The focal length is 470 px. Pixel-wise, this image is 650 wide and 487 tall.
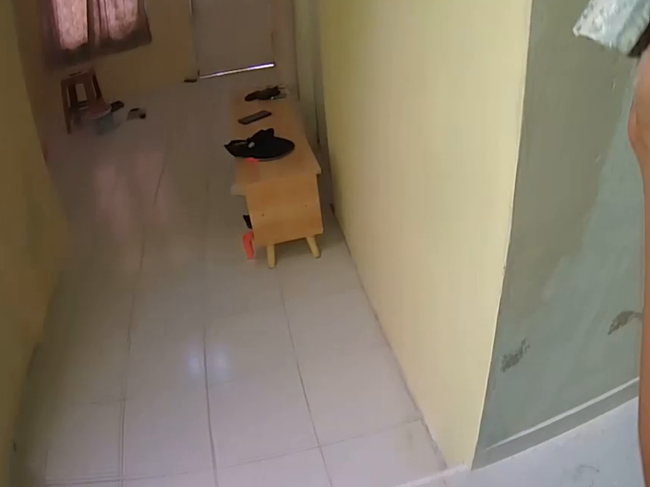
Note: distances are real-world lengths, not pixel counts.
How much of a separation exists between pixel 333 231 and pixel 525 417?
1.305 metres

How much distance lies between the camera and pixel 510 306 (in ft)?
1.987

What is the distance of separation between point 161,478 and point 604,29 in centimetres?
136.8

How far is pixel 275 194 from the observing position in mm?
1650

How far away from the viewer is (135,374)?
1.431 m

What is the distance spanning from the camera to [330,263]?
6.055 ft

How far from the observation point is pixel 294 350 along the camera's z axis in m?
1.491

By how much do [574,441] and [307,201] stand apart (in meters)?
1.146

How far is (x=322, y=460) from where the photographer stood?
1.134 meters

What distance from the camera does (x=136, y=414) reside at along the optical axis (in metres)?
1.304

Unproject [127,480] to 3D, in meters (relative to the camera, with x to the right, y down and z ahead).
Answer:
(-0.606, 0.670, 1.131)

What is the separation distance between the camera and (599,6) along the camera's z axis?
256 mm

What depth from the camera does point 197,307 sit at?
169.4 cm

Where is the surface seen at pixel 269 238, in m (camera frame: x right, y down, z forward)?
(-0.211, -0.017, 1.765)

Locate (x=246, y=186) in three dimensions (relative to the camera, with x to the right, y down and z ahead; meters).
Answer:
(-0.290, -0.202, 1.677)
